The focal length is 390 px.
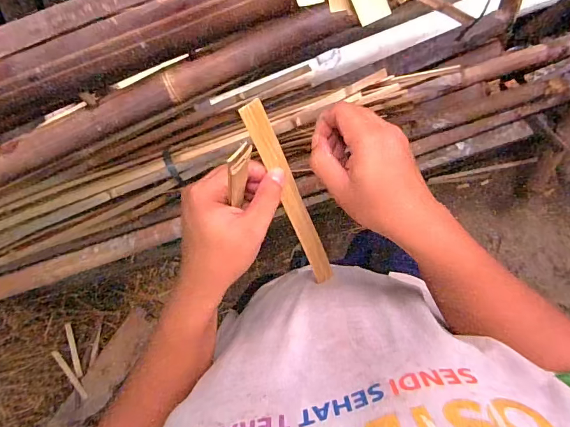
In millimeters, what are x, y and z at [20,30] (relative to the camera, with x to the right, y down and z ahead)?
(-216, -149, 317)

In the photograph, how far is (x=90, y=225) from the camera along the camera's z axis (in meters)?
1.092

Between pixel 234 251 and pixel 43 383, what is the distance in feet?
5.111

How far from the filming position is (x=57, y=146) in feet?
2.212

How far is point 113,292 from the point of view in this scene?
157.4 centimetres

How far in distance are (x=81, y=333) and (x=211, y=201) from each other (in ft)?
4.875

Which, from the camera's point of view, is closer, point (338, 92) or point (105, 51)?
point (105, 51)

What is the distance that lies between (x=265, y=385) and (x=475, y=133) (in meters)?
1.083

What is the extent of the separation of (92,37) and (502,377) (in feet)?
1.314

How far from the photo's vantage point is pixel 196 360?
36.9cm

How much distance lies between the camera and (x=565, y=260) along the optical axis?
1487 mm

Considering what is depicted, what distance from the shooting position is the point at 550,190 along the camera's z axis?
1.432m

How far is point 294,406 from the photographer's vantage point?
263 mm

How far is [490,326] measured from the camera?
36.1 cm

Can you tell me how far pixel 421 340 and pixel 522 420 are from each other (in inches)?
3.35

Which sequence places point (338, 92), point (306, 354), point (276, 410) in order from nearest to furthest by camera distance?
point (276, 410) < point (306, 354) < point (338, 92)

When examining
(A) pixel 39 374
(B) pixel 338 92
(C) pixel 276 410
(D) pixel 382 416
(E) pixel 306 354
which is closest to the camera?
(D) pixel 382 416

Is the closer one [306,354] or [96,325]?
[306,354]

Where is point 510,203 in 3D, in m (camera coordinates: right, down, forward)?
(0.854, -0.037, 1.475)

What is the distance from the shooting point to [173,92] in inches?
25.20

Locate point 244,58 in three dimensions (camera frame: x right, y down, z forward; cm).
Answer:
(-6.5, -25.0, 62.9)

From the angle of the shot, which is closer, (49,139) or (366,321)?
(366,321)

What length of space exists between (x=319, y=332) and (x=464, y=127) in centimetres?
100.5
